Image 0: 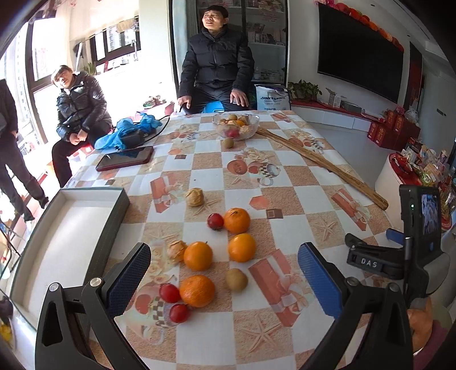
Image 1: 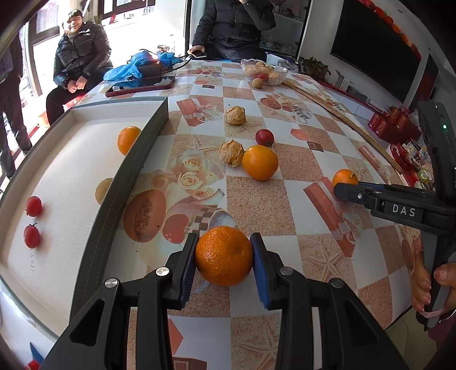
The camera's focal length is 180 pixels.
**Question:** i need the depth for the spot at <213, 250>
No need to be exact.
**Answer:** 9 centimeters

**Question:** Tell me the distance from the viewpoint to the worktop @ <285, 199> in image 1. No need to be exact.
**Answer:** 17 centimeters

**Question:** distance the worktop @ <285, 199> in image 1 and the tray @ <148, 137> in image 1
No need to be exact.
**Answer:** 16 centimeters

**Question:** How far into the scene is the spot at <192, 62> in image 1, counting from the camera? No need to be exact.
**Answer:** 46 centimeters

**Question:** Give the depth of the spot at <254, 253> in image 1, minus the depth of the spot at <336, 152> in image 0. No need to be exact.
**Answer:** -29 centimeters

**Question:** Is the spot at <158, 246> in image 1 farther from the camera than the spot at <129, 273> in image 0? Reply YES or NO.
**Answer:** YES

